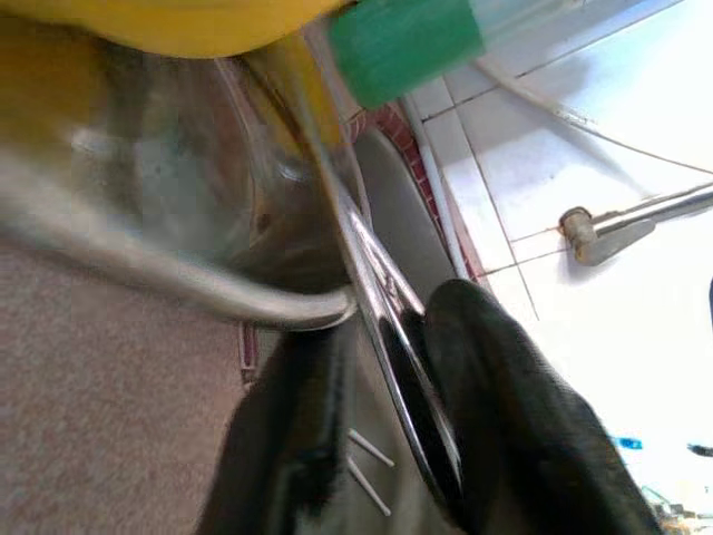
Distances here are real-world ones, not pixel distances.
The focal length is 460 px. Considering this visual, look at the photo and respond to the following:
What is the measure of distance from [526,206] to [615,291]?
14.6 centimetres

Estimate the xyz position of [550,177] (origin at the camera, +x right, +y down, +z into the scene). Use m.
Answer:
(0.197, -0.093, 0.456)

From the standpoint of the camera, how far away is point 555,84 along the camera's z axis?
0.414m

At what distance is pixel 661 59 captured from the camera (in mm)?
390

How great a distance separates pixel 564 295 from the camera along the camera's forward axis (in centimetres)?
51.5

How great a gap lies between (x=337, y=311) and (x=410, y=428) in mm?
23

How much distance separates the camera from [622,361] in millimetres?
541

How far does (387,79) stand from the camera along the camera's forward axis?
272 mm

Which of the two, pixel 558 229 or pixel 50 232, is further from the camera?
pixel 558 229

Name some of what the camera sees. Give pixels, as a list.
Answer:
- shiny metal bowl (166, 235)

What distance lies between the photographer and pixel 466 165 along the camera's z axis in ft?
1.531

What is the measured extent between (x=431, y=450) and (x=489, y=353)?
2.0 centimetres

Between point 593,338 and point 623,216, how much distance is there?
0.173 metres

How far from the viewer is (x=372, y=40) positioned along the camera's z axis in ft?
0.844

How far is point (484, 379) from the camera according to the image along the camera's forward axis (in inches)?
2.64

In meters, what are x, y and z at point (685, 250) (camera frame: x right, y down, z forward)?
(0.341, -0.019, 0.461)

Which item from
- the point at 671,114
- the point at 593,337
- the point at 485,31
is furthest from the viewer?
the point at 593,337

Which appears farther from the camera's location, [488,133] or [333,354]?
[488,133]
